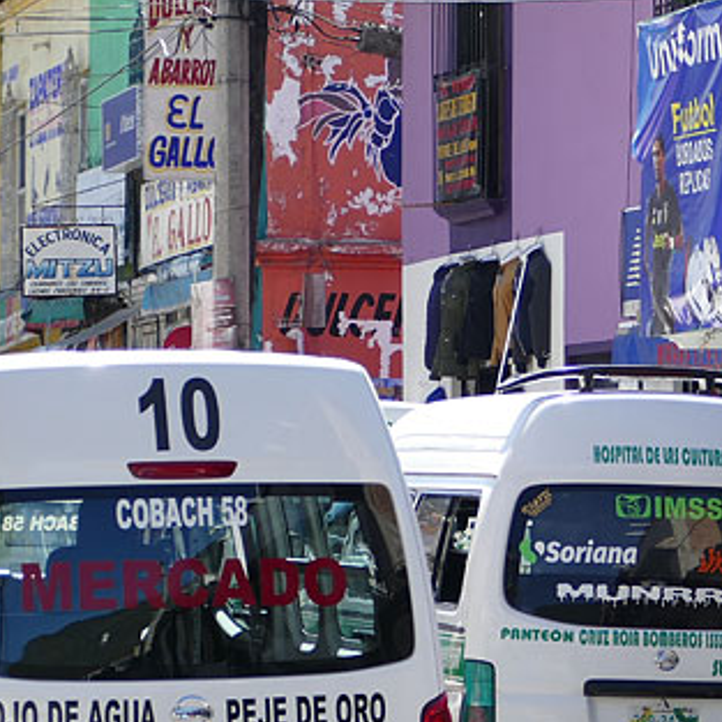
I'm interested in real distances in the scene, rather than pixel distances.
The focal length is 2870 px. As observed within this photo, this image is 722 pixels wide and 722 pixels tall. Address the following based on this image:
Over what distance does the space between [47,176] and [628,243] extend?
1721 cm

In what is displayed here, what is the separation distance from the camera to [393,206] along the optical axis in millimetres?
30688

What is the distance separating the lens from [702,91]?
18474mm

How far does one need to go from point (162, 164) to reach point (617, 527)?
17.1 meters

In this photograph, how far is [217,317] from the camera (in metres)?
21.1

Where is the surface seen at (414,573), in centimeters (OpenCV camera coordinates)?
(16, 64, 863)

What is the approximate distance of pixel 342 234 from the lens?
30.5 meters

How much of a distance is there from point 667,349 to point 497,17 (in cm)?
534

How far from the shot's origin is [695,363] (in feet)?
68.6

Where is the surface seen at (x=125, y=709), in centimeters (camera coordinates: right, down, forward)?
(-68, 101, 828)

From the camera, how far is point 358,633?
855 centimetres

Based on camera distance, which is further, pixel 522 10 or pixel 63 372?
pixel 522 10

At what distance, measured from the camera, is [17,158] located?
3931 cm

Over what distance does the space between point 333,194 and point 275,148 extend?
0.78 meters

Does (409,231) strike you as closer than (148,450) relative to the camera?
No

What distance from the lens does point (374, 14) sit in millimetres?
29909

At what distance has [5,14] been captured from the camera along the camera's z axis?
40.1m

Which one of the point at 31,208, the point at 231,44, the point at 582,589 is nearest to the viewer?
the point at 582,589

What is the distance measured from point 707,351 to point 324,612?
1225 cm

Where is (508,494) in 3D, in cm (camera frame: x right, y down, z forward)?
(65, 59, 1260)

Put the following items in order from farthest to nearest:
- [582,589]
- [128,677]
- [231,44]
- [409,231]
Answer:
[409,231]
[231,44]
[582,589]
[128,677]

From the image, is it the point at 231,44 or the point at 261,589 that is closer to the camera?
the point at 261,589

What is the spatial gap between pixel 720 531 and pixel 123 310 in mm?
21926
